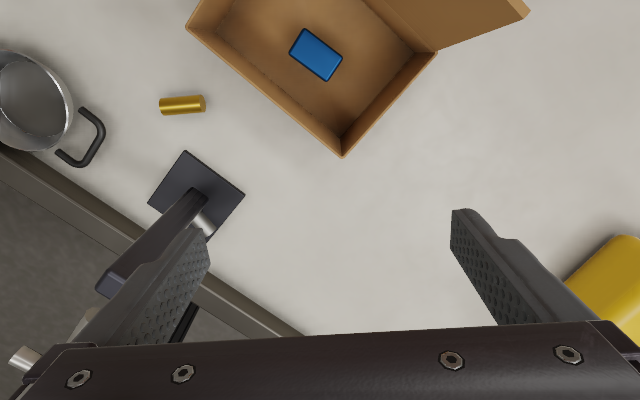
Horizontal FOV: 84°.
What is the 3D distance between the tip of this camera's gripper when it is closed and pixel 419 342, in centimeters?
9.5

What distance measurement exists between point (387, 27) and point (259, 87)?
0.171 meters

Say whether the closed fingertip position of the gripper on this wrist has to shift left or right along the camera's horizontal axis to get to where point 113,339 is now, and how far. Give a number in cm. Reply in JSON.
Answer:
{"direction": "left", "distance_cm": 6.0}

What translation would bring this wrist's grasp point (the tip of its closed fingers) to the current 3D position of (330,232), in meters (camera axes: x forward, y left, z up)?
(0.353, -0.012, -0.030)

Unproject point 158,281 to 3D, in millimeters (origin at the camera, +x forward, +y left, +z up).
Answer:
(123, 56, -28)

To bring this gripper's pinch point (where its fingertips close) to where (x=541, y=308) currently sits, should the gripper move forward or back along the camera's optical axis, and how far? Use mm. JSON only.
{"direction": "back", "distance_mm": 68}

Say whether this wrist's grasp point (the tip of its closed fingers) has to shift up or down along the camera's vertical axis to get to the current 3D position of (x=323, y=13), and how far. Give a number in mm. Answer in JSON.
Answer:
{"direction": "up", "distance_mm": 230}

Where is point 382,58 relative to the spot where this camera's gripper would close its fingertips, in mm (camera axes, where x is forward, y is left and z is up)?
(259, -71, 185)

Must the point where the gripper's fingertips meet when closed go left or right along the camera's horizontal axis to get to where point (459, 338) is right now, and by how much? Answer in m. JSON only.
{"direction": "right", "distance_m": 0.024}

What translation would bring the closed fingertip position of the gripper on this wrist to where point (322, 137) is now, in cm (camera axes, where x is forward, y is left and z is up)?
(22.2, 0.0, 8.5)

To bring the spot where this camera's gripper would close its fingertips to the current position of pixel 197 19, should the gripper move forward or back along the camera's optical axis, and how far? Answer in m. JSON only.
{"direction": "forward", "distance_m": 0.181}

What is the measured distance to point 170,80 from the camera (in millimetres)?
441

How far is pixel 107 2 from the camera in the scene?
41.0cm

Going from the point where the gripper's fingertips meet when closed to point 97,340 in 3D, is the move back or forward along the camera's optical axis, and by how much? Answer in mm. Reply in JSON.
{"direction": "back", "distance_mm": 66}

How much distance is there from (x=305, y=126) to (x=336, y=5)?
0.496 ft

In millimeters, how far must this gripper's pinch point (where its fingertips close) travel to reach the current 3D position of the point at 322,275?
394

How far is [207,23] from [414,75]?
8.74 inches

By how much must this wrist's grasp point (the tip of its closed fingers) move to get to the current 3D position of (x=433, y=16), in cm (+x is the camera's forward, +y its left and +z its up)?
(12.1, -8.7, 16.3)

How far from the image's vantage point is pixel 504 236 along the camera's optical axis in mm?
511

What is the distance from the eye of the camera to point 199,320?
172.8cm
